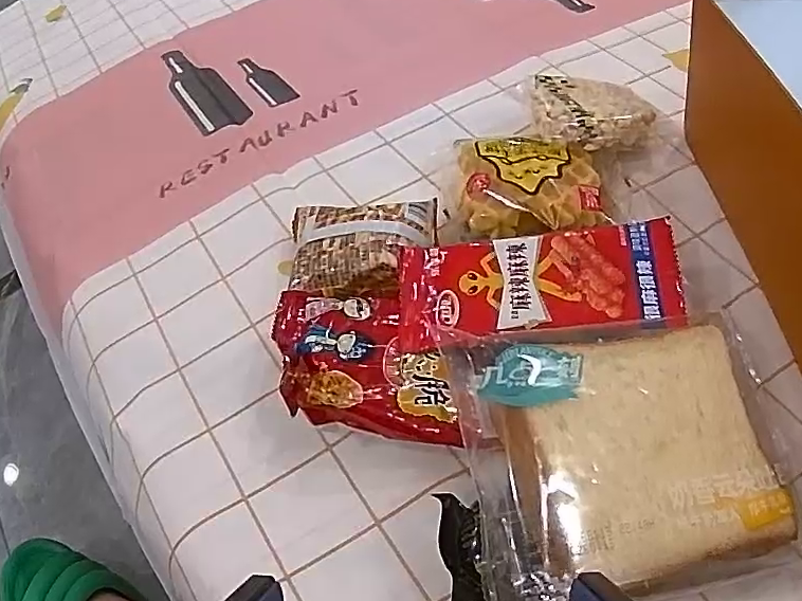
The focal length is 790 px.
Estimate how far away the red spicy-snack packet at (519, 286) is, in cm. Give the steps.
Real span ≈ 13.7 cm
Opposite edges: (400, 298), (679, 271)
Span in the image = √((679 − 400)² + (298 − 271)²) = 280 px
Depth = focal length × real span / span in the image = 790 × 13.7 / 280 = 38.7 cm
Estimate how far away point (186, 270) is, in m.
0.474
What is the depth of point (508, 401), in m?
0.302
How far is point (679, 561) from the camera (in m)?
0.287
